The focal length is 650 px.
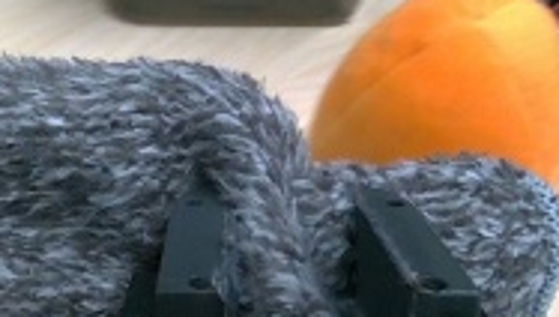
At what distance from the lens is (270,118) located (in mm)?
108

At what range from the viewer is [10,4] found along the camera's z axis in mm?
449

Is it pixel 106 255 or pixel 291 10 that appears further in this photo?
pixel 291 10

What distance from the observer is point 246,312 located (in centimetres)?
8.9

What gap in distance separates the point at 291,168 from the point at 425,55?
16.5cm

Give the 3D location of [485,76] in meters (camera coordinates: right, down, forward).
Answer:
(0.077, -0.030, 0.252)

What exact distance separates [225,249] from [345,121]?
0.664ft

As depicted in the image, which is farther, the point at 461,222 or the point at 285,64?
the point at 285,64

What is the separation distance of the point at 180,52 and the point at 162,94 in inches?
13.82

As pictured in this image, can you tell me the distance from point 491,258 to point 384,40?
0.580ft

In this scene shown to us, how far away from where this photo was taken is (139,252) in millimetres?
97

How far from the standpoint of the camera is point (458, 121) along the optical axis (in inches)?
9.94

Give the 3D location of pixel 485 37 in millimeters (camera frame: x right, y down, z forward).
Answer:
(78, -45, 255)

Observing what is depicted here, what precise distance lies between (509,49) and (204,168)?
0.189 meters

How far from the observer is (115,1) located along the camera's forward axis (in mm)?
457

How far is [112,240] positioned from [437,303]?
49mm

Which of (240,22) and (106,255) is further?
(240,22)

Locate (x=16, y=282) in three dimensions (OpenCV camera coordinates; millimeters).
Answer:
(-39, 18, 92)

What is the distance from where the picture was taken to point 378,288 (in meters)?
0.087

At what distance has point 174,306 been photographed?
0.235ft

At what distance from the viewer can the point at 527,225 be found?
4.41 inches
